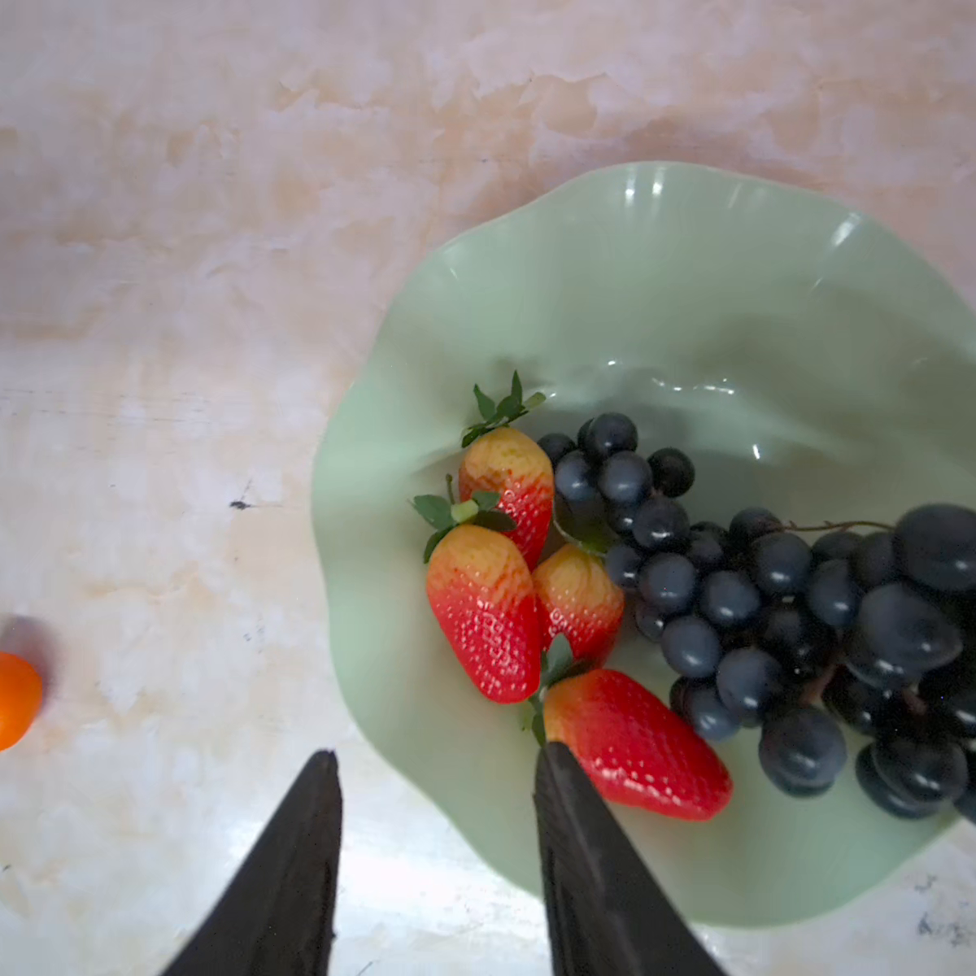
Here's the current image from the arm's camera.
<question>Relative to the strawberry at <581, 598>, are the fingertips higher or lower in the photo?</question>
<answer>lower</answer>
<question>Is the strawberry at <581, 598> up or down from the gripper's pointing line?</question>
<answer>down</answer>
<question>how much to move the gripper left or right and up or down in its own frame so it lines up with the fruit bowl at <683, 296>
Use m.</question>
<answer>right by 0.094 meters; up by 0.048 meters</answer>
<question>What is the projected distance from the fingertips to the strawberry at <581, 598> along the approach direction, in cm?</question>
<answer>9.6 centimeters</answer>
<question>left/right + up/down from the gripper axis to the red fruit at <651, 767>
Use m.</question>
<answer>right by 0.067 meters; down by 0.066 meters</answer>
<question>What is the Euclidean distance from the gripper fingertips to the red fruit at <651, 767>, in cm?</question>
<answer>10.6 centimeters</answer>
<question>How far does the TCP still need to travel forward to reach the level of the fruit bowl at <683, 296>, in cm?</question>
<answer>14.6 centimeters</answer>
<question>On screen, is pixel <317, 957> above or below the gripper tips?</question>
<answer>below</answer>
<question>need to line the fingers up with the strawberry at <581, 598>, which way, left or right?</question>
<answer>right</answer>
